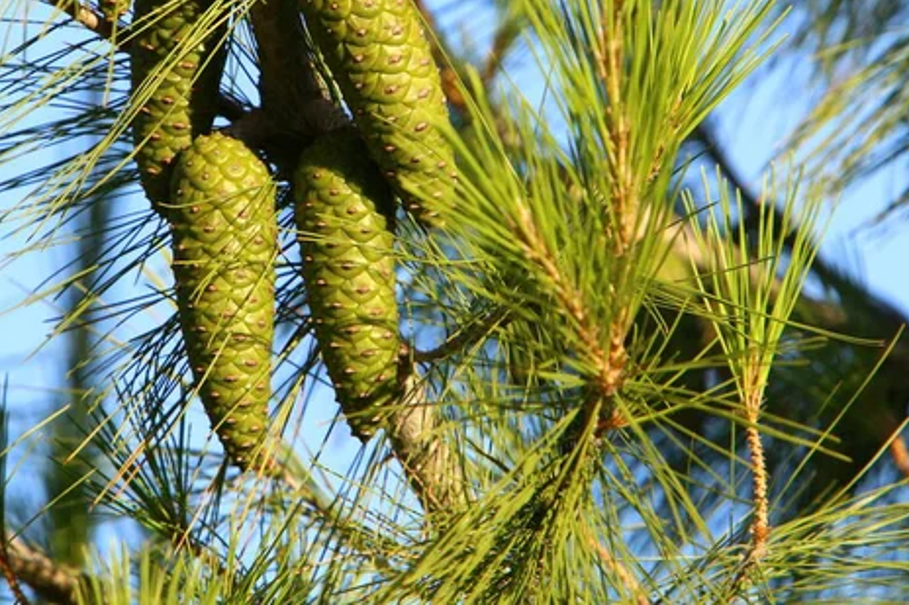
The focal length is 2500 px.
Question: Give me the longest visible dimension of the green pine cone at (226, 282).
Answer: 4.0 inches.

Question: Grasp planning: width of the green pine cone at (226, 282)?
Answer: 1.1 inches.

Question: The green pine cone at (226, 282) — depth?
Answer: 30.3 inches.

